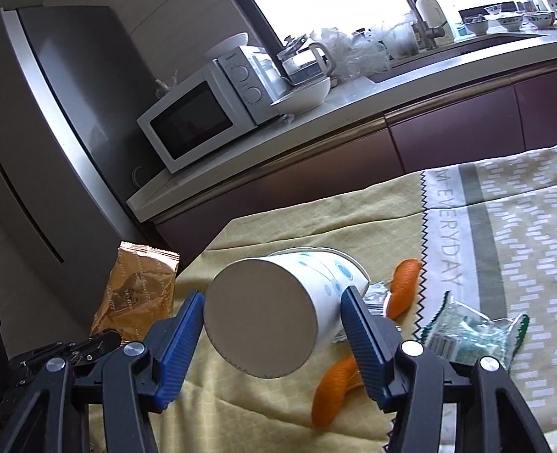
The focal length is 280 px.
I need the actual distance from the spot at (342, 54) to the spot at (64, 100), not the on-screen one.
about 96.8 centimeters
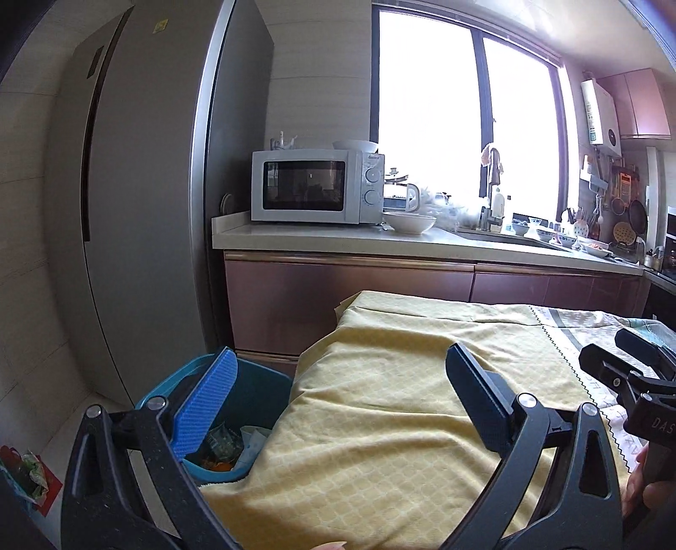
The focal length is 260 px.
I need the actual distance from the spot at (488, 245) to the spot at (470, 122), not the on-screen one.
about 93.4 centimeters
